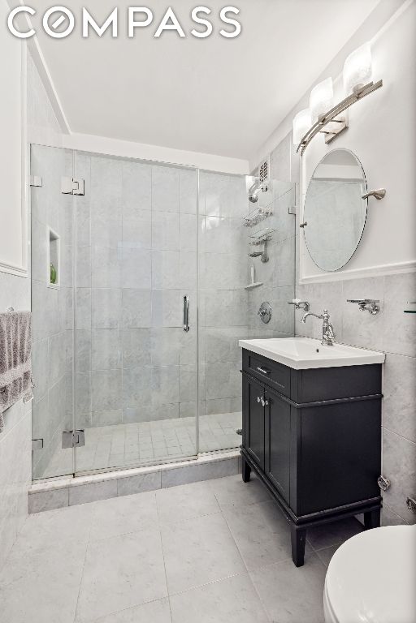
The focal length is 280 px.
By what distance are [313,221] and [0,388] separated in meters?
1.89

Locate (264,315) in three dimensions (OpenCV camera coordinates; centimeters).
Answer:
(44, 3, 220)

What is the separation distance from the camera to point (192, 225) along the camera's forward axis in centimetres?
214

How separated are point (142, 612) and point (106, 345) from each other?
4.68 feet

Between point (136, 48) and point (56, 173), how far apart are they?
0.85m

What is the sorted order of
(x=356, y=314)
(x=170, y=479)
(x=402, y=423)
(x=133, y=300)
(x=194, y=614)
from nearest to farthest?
(x=194, y=614) → (x=402, y=423) → (x=356, y=314) → (x=170, y=479) → (x=133, y=300)

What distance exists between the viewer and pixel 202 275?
2139mm

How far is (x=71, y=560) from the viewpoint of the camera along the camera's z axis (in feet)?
4.09

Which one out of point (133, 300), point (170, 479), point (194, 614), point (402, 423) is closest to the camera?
point (194, 614)

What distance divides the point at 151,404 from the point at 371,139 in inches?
84.0

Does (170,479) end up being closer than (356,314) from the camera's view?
No

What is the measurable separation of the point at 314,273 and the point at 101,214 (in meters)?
1.52

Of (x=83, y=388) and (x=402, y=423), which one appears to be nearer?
(x=402, y=423)

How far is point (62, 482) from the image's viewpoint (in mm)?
1608

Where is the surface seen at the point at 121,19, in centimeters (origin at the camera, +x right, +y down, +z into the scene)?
(-45, -154, 149)

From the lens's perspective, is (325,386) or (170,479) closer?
(325,386)

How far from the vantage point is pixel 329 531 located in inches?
55.1

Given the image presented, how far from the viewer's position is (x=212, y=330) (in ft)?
7.11

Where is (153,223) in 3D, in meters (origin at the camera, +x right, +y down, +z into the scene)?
(-0.40, -0.66, 2.12)

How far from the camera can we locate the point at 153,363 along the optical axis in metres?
2.17

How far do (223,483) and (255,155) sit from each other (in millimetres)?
2794

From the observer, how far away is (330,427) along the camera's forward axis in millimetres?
1240

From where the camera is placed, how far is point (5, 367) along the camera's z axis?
3.74ft
